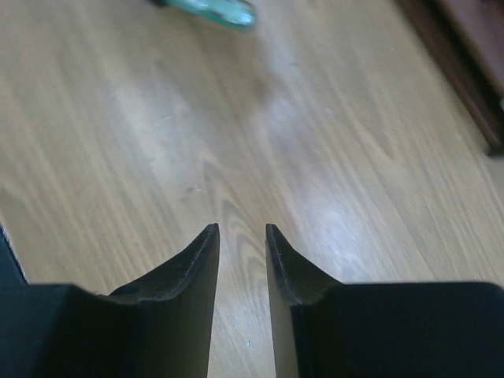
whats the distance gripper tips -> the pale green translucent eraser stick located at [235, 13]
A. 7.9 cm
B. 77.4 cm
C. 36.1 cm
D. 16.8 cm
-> D
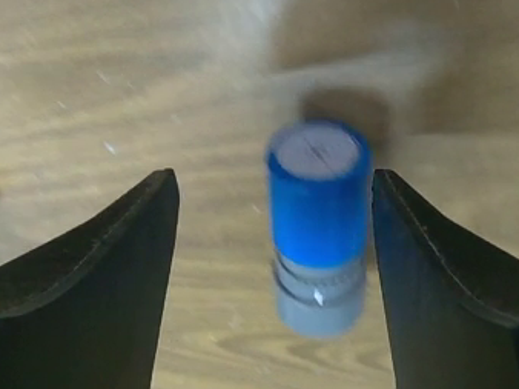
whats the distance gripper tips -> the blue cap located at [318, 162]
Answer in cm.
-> 1.3 cm
